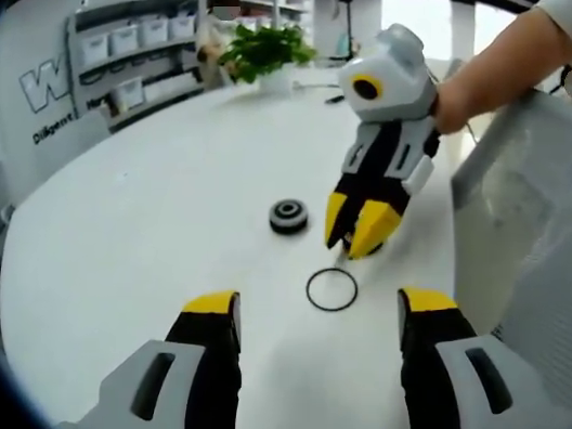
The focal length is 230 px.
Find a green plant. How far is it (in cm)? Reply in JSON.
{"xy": [260, 52], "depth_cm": 71.1}
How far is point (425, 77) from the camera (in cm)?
16.5
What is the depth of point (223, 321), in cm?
7.3
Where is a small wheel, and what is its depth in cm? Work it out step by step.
Pixel: (289, 212)
Edges: (269, 217), (308, 217)
Apparent size = 308 - 269 = 39 px
True size ≈ 4.1 cm
Depth = focal length × true size / apparent size = 230 × 4.1 / 39 = 24.2 cm
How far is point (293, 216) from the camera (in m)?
0.238
